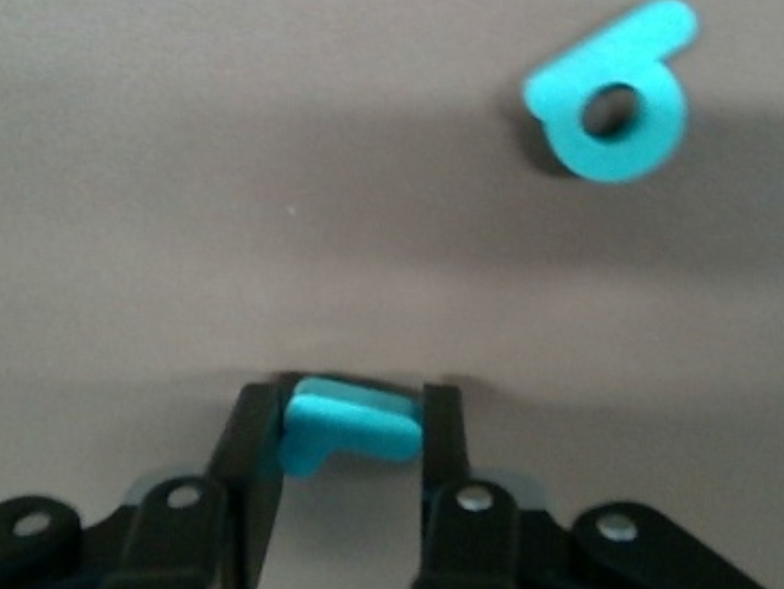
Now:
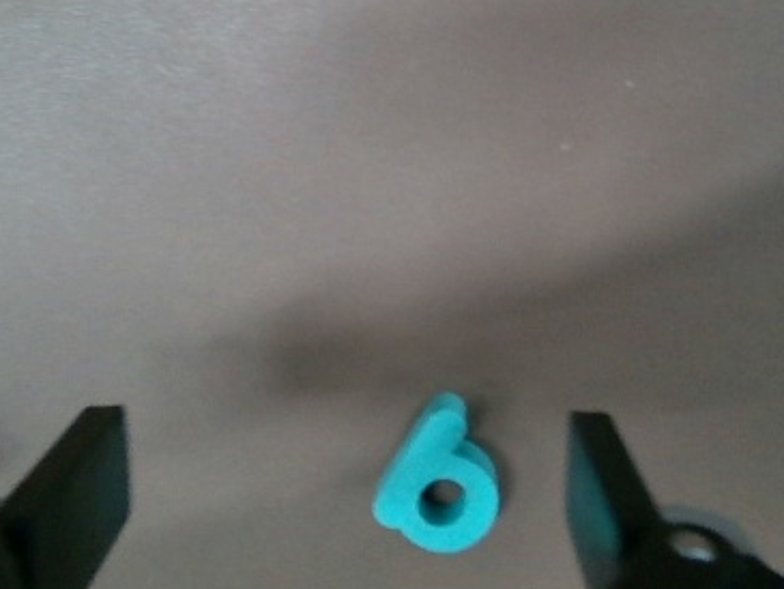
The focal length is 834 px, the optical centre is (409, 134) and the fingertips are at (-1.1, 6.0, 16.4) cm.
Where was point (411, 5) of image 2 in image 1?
out of view
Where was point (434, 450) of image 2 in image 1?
[636, 47]
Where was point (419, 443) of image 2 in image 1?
[620, 34]
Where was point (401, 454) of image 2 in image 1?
[586, 42]
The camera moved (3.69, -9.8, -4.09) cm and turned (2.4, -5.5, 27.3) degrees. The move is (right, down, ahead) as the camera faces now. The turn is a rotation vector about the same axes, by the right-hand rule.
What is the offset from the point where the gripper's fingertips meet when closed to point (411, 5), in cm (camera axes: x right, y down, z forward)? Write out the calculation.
Same point in image 1: out of view, so can't triangulate
Estimated depth ≈ 17.4 cm
Right of the camera = (x − centre x) × depth / focal length = (411 − 409) × 17.4 / 834 = 0.0 cm
Down from the camera = (y − centre y) × depth / focal length = (5 − 134) × 17.4 / 834 = -2.7 cm
Offset = (right, down, depth) − fingertips = (0.0, -2.7, 17.4) − (-1.1, 6.0, 16.4) = (1.1, -8.7, 1.0) cm
Would closing now pinch that exact spot? no
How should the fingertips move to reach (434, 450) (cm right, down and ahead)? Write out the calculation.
Same point in image 1: (636, 47)
Lens distortion: small
Corrected for the turn = (636, 47) rotated by (-2.4, 5.5, -27.3) degrees = (660, -36)
Disparity in y = -36 − 450 = -486 px
Pixels from centre = -36 − 134 = -170 px
Depth = (focal length × move down − pixels from centre × move ahead) / disparity = (834 × (-9.8) − (-170) × (-4.09)) / (-486) = (-8173.2 − 695.3) / (-486) = -8868.5 / (-486) = 18.2 cm
Right of the camera = (x − centre x) × depth / focal length = (434 − 409) × 18.2 / 834 = 0.5 cm
Down from the camera = (y − centre y) × depth / focal length = (450 − 134) × 18.2 / 834 = 6.9 cm
Offset = (right, down, depth) − fingertips = (0.5, 6.9, 18.2) − (-1.1, 6.0, 16.4) = (1.6, 0.9, 1.8) cm
Would closing now pinch that exact spot? no
